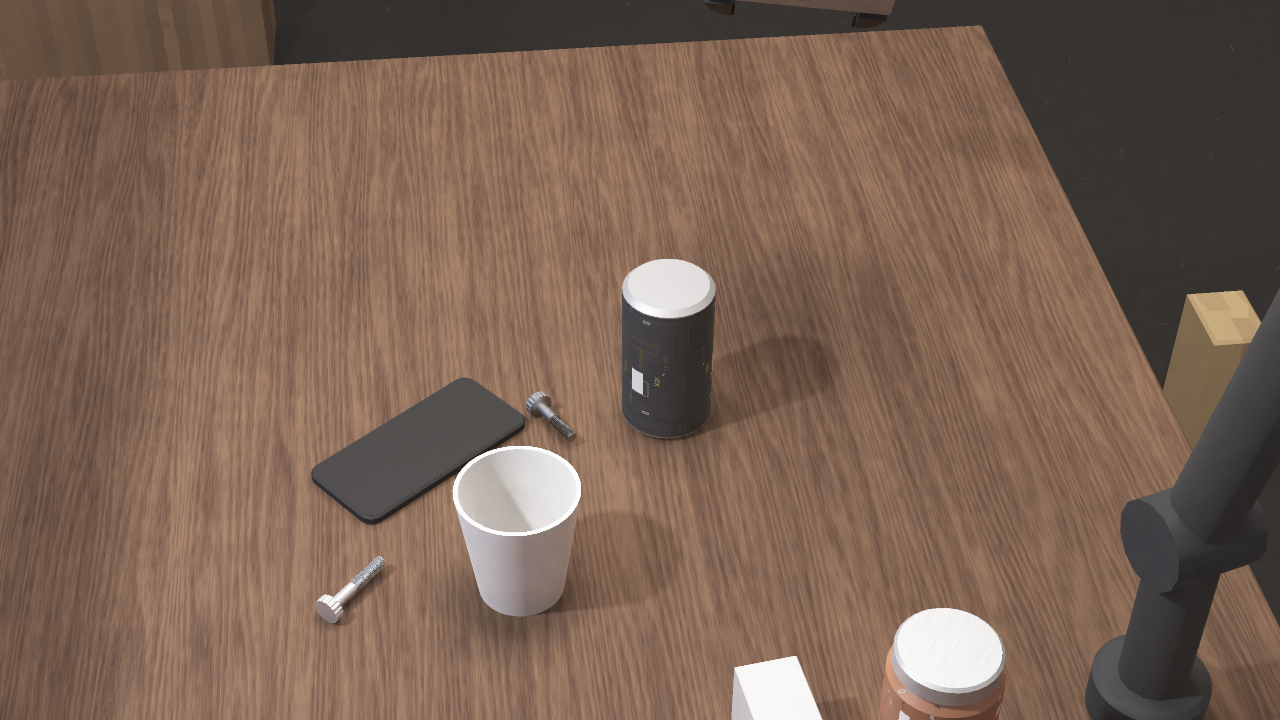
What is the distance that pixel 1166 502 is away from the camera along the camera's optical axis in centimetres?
107.3

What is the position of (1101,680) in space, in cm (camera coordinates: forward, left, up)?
(117.3, -28.7, -19.9)

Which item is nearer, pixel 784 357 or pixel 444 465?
pixel 444 465

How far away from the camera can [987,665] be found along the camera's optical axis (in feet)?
3.432

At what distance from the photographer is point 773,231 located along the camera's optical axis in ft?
5.191

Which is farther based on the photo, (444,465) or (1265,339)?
(444,465)

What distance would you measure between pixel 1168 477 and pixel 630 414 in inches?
15.40

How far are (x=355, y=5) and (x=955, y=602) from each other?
7.710 feet

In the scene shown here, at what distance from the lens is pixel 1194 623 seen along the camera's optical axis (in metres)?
1.116

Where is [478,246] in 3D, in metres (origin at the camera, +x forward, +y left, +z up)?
(1.564, 0.134, 0.094)

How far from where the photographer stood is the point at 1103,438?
139.2cm

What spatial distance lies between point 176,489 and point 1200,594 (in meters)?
0.702

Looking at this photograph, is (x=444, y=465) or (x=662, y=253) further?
(x=662, y=253)

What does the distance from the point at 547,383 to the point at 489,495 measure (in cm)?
19.1

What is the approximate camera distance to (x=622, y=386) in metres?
1.387

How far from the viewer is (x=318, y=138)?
5.520 ft

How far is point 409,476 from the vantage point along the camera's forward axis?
4.411 feet
